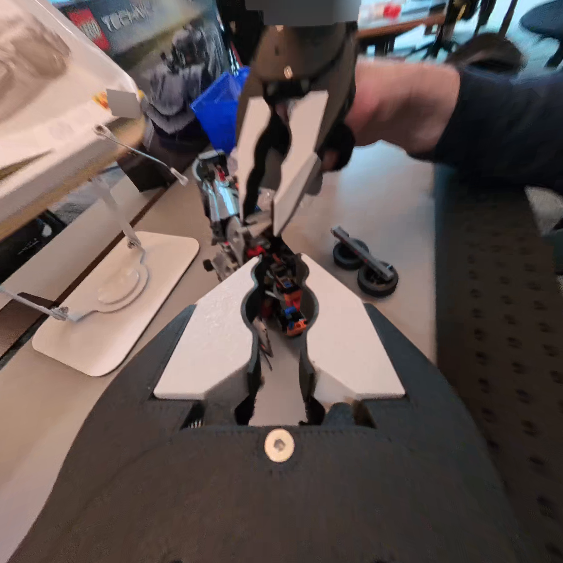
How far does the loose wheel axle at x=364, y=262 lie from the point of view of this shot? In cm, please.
around 28.1 cm

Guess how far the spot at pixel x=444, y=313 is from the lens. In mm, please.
around 231 mm

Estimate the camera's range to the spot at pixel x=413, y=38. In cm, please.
around 251.3 cm

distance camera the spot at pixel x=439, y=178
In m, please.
around 0.349 m

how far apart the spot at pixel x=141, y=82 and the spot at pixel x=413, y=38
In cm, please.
around 347.7 cm

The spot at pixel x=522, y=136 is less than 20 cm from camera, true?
no

